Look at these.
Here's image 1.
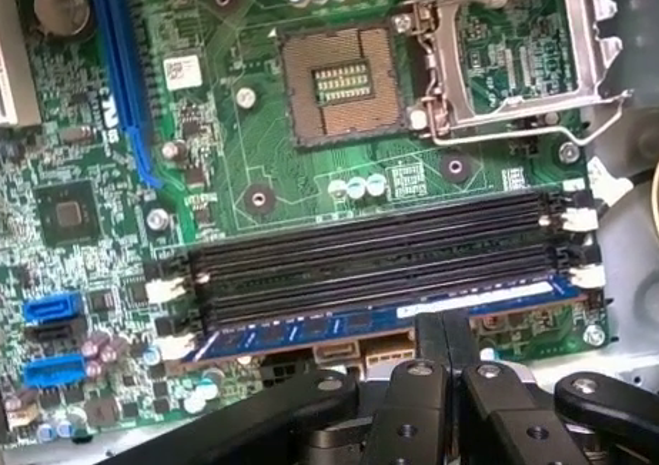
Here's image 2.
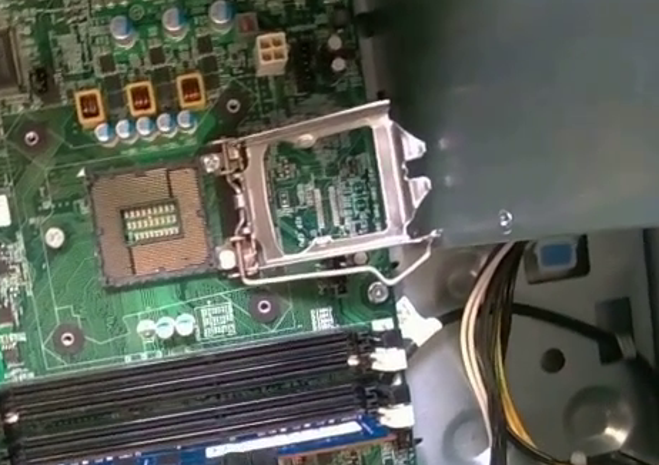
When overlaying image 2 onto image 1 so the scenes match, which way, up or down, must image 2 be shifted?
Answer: up
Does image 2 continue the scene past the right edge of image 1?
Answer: yes
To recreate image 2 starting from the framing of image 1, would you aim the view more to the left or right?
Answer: right
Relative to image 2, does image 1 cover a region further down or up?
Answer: down
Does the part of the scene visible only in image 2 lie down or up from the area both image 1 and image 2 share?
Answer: up
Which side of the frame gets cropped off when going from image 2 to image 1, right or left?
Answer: right
